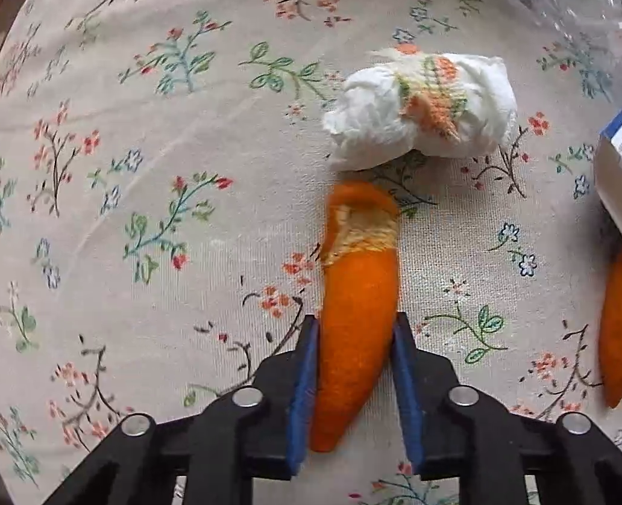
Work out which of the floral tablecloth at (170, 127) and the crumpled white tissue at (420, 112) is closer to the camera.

Pretty sure it's the crumpled white tissue.

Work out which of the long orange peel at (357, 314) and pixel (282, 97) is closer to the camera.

Pretty sure it's the long orange peel at (357, 314).

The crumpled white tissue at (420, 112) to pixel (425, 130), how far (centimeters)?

Around 0.7 cm, point to point.

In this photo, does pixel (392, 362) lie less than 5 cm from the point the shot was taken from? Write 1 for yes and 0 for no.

0

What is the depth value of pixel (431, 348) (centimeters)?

Pixel (431, 348) sits about 12.7 cm away.

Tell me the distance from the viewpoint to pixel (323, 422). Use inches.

Close to 4.4 in.

